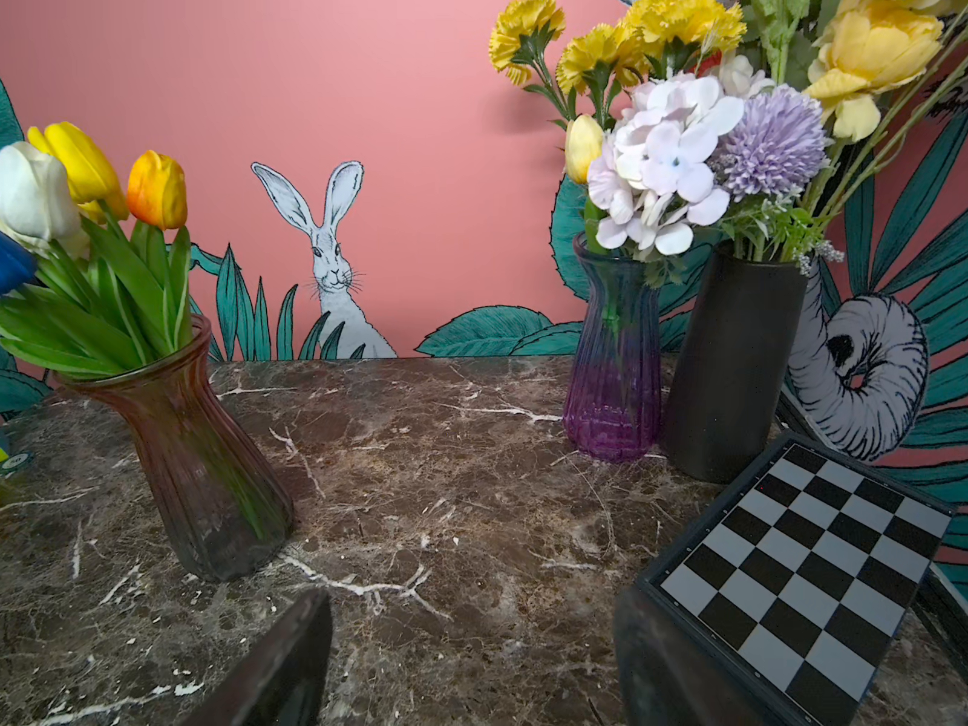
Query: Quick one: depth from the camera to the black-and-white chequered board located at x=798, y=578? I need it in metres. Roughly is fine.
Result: 0.30 metres
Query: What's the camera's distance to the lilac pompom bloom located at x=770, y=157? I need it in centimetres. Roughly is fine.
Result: 24 centimetres
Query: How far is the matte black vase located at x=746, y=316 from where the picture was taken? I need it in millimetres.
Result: 338 millimetres
